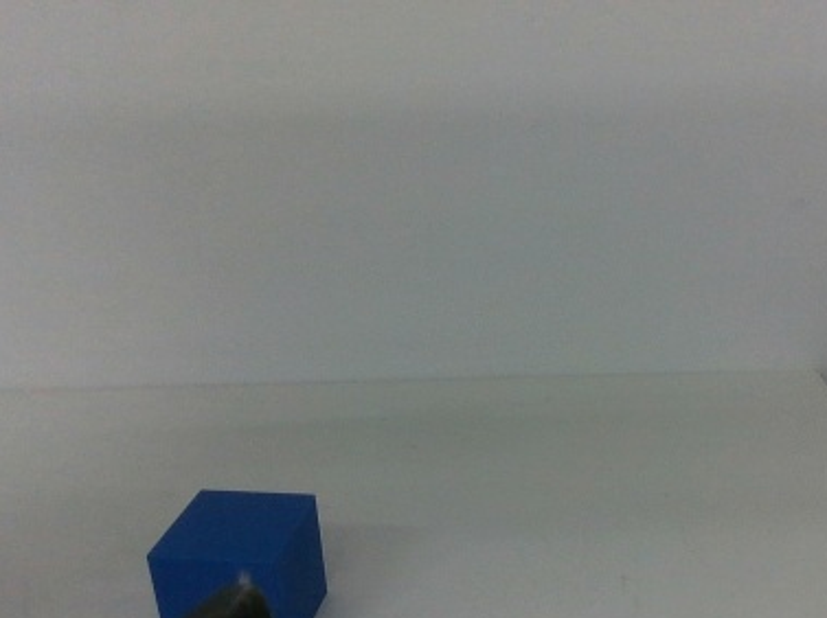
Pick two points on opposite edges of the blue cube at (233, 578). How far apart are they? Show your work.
Physical size ≈ 7.2 cm
Endpoints: (152, 578), (325, 578)
Apparent size = 325 − 152 = 173 px
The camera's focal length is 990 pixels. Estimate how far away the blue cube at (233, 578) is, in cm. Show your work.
Depth = focal length × physical size ÷ apparent size = 990 × 7.2 ÷ 173 = 41.2 cm
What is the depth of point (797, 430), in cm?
59.1
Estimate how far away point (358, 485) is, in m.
0.531
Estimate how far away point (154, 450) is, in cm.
56.9
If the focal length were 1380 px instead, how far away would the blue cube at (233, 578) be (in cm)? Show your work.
Depth = focal length × physical size ÷ apparent size = 1380 × 7.2 ÷ 173 = 57.4 cm
